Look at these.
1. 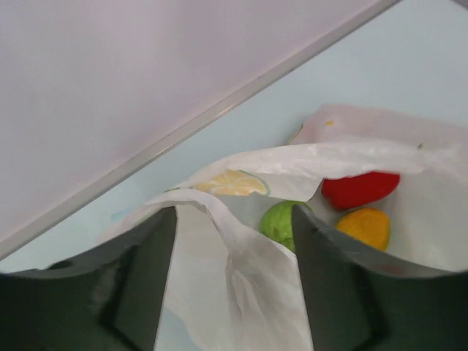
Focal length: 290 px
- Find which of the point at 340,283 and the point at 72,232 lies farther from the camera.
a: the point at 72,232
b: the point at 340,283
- a
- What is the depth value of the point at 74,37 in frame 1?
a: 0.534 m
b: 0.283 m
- b
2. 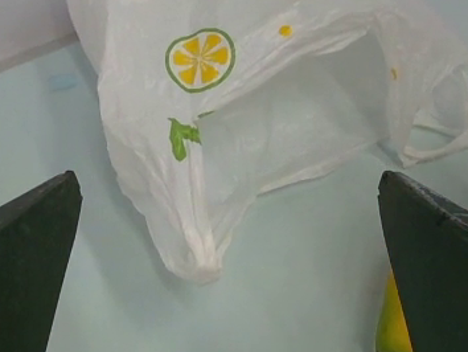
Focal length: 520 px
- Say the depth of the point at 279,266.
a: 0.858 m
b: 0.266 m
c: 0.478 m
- c
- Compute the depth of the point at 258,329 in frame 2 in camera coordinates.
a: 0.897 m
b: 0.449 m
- b
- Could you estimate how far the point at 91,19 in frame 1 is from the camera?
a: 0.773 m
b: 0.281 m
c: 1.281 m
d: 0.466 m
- b
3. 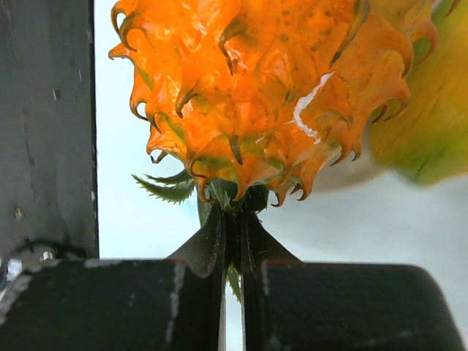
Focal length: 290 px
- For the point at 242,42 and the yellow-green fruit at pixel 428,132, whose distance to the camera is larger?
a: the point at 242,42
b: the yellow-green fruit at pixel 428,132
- b
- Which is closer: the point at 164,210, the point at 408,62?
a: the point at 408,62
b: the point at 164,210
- a
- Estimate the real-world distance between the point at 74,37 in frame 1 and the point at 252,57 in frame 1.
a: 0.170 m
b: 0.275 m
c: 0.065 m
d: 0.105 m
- b
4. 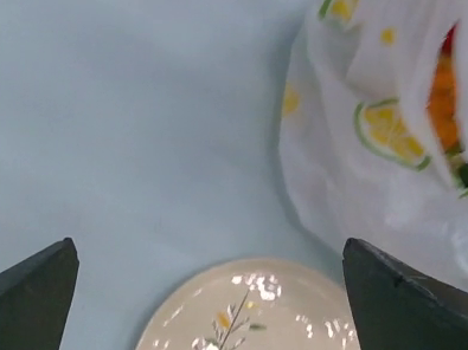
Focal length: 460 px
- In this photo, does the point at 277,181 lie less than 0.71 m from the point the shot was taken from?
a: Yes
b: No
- a
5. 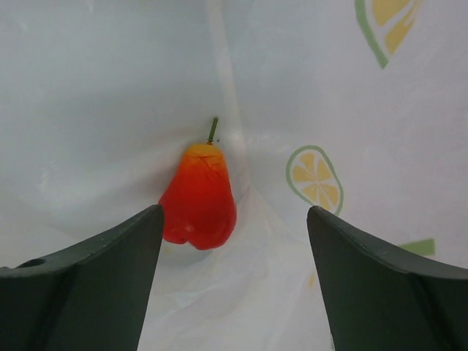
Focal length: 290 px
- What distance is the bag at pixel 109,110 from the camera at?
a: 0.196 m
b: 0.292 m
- a
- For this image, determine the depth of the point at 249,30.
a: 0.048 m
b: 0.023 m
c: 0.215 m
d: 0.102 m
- c
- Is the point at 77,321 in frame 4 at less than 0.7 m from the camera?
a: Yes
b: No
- a
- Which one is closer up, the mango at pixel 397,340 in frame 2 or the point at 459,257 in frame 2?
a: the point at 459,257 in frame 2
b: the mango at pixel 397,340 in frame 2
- a
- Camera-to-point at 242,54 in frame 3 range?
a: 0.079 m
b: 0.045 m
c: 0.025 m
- a
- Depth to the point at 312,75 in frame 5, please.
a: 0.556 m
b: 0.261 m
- b
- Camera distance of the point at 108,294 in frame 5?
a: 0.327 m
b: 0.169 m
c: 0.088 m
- c
